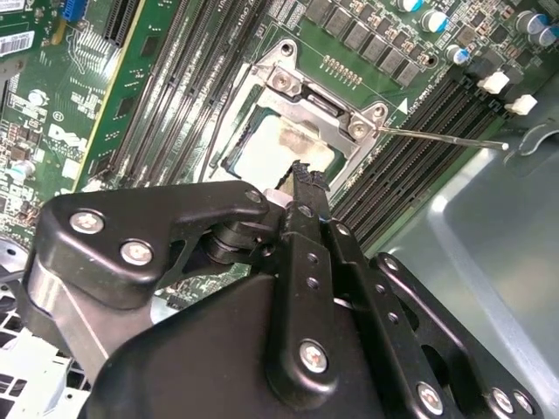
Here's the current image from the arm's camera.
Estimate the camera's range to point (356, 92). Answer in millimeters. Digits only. 171
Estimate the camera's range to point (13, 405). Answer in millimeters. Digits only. 213
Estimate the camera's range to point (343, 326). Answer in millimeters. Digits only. 84
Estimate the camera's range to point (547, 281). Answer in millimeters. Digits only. 137
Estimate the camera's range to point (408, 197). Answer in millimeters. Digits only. 205
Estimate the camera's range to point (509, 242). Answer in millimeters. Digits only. 158
